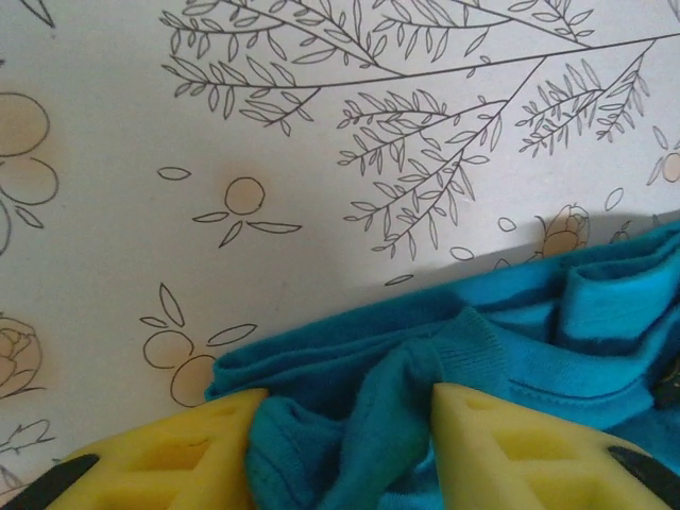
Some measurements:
1. Q: distance between the t-shirt at (510, 329) and pixel (231, 104)?
8.7 centimetres
2. How far would I have to move to get from pixel (597, 226) to pixel (149, 192) in a straight line?
12.2 centimetres
3. Is distance camera to pixel (231, 104) smaller than 5 centimetres?
No
4. Depth check: is the t-shirt at (510, 329) in front of pixel (149, 192) from the camera's point of view?
No
5. I'd like the distance from the camera to pixel (202, 427).
7.3 centimetres
6. Let me know the depth of pixel (521, 343).
10.4 centimetres
7. Compute the depth of pixel (284, 326) in camera coordinates.
9.6 centimetres
8. Taking 20 centimetres as the threshold, is pixel (597, 226) beyond it from the camera?
No
